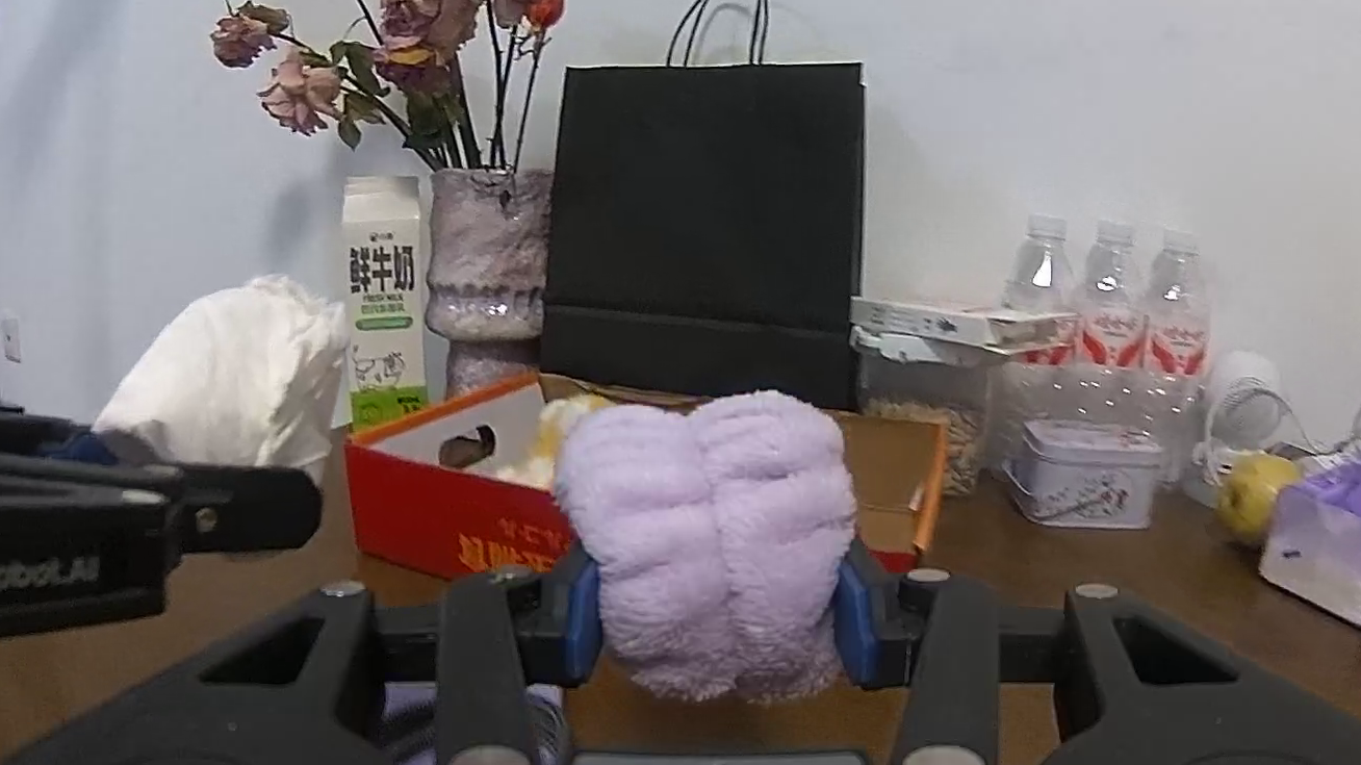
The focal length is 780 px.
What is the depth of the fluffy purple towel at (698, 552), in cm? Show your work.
Actual size ≈ 4.2 cm
Edge pixels: (598, 563), (851, 537)
Size in pixels = √((851 - 598)² + (563 - 537)²) = 254 px
Distance from the camera = focal length · actual size / size in pixels = 780 · 4.2 / 254 = 12.9 cm
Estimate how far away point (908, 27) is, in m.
0.623
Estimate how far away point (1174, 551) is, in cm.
46.8
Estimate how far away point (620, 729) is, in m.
0.293
